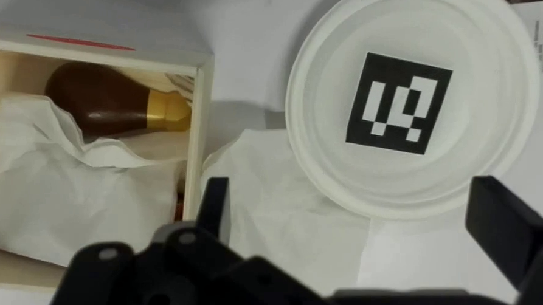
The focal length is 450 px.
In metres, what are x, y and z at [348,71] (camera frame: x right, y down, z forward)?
(0.047, -0.050, 0.271)

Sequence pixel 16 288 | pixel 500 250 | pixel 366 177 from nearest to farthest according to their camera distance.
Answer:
pixel 500 250
pixel 16 288
pixel 366 177

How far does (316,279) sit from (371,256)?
4.3cm

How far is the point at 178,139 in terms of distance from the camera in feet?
0.86

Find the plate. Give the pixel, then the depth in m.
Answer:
(483, 101), 0.281 m

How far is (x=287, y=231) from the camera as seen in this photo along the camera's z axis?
0.30 metres

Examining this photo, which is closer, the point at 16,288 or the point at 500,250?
the point at 500,250

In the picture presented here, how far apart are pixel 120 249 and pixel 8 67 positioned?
0.640 ft

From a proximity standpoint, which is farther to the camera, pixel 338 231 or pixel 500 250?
pixel 338 231

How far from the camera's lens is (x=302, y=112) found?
0.28m

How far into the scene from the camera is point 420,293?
0.10m

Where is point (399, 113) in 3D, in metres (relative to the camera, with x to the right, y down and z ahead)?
(0.081, -0.025, 0.282)

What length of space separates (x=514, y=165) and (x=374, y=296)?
9.79 inches

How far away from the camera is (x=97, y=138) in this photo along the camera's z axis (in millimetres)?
251

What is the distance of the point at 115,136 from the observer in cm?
25.7

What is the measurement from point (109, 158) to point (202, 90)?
75 mm

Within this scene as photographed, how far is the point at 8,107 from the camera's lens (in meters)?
0.24

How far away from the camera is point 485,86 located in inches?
10.94
